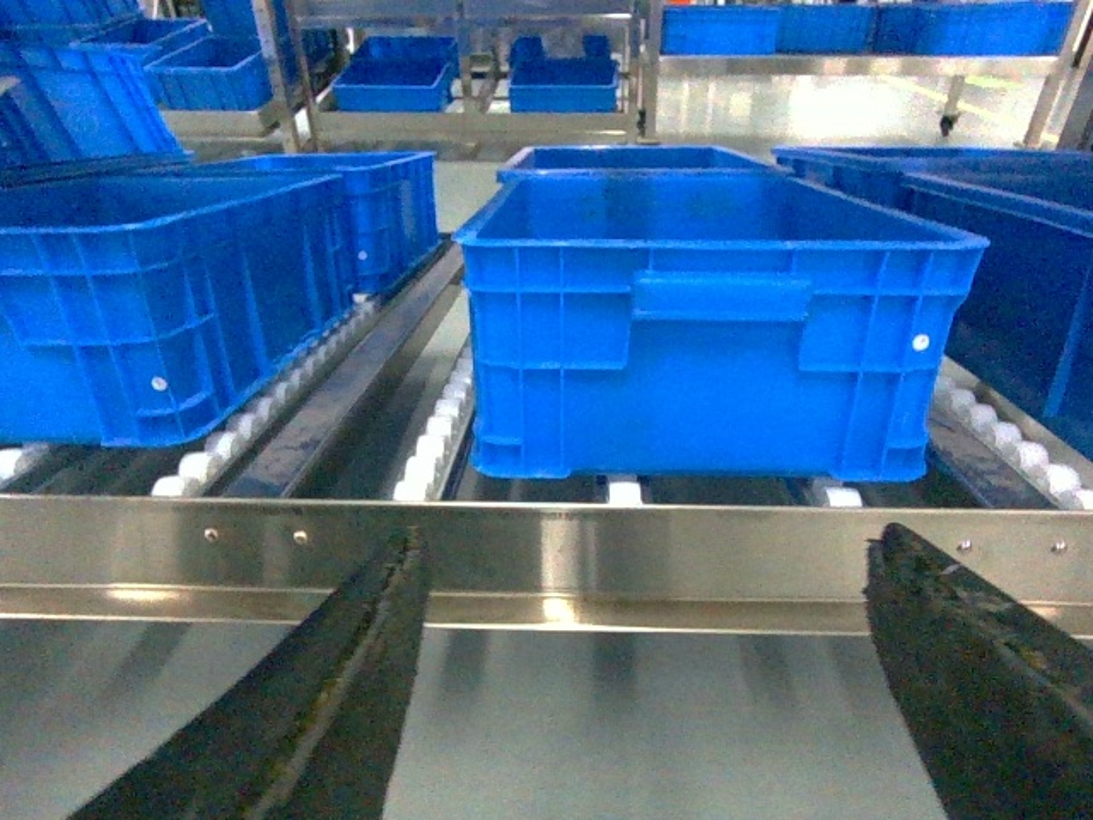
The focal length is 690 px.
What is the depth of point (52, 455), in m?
0.527
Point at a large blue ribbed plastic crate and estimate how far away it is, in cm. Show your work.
Pixel: (711, 323)
Opposite edges: (469, 311), (953, 316)
Size in the image = √((953 − 469)² + (316 − 311)²) = 484 px
Physical size ≈ 29.7 cm
Distance from the camera = focal length × physical size ÷ size in the image = 690 × 29.7 ÷ 484 = 42.3 cm
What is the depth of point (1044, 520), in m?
0.397
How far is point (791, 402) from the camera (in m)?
0.442
